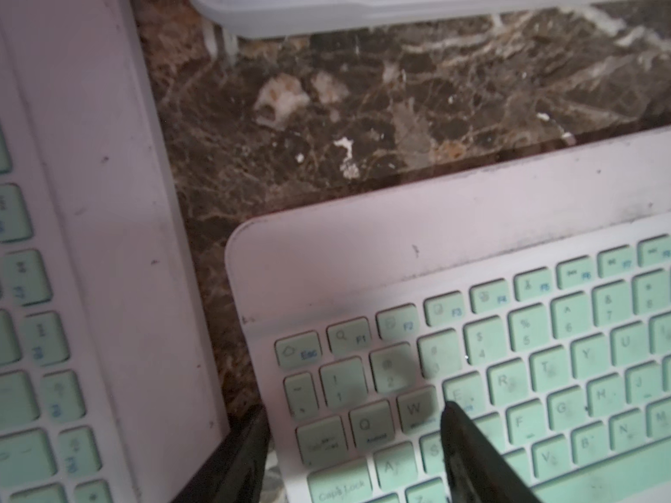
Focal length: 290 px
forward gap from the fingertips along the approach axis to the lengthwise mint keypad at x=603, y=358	0.7 inches
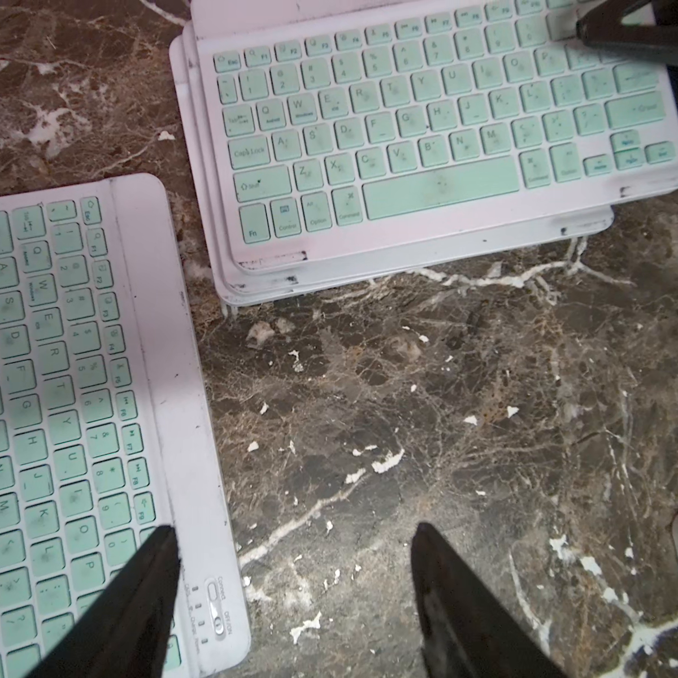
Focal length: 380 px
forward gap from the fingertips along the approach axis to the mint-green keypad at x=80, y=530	2.6 inches
